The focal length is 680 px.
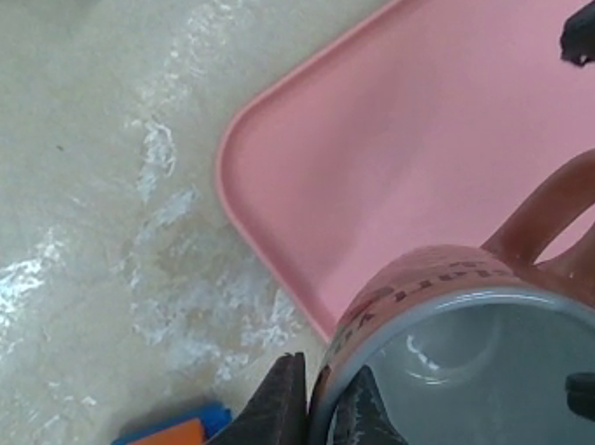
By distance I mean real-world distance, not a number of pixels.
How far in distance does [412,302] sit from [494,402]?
58mm

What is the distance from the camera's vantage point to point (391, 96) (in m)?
0.291

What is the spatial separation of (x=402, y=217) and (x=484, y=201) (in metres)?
0.039

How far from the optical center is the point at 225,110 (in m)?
0.286

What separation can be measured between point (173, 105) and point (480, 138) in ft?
0.432

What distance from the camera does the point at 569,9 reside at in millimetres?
295

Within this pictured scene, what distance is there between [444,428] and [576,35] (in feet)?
0.315

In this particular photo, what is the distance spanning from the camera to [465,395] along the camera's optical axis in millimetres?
167

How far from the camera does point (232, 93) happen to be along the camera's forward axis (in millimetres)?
285

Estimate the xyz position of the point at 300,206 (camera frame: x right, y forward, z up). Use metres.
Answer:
(0.002, 0.293, 0.006)

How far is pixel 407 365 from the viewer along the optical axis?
0.172 m

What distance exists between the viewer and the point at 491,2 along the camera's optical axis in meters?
0.290

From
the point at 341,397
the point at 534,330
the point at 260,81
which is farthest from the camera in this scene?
the point at 260,81

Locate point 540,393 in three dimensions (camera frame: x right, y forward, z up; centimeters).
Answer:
(5.6, 15.1, -4.0)

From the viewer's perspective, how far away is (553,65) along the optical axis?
0.297 metres

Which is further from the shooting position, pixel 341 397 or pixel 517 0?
pixel 517 0

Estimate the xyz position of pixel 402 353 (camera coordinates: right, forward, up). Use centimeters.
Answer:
(2.7, 17.3, -3.4)

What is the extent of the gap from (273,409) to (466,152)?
21.6cm

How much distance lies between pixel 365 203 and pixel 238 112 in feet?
0.218

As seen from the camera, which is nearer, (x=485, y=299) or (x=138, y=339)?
(x=485, y=299)

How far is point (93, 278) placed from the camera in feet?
0.946

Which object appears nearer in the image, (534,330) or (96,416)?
(534,330)

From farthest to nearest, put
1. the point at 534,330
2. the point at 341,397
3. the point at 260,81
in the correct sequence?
1. the point at 260,81
2. the point at 534,330
3. the point at 341,397
